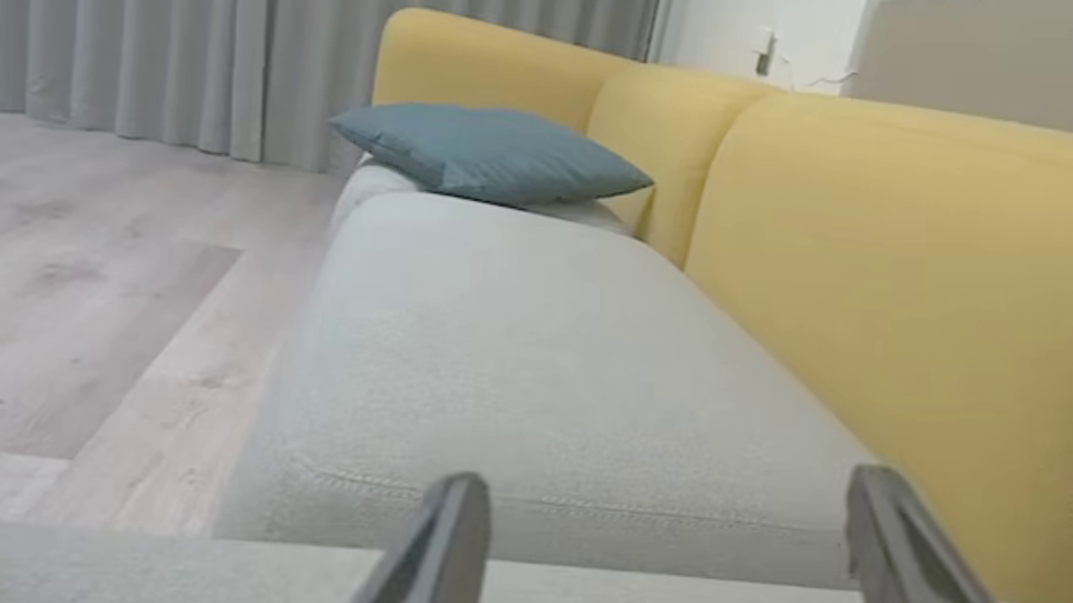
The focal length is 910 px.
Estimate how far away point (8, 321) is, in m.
1.522
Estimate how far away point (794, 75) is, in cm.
215.6
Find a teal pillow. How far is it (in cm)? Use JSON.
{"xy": [507, 159], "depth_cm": 167.3}
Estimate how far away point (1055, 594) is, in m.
0.734
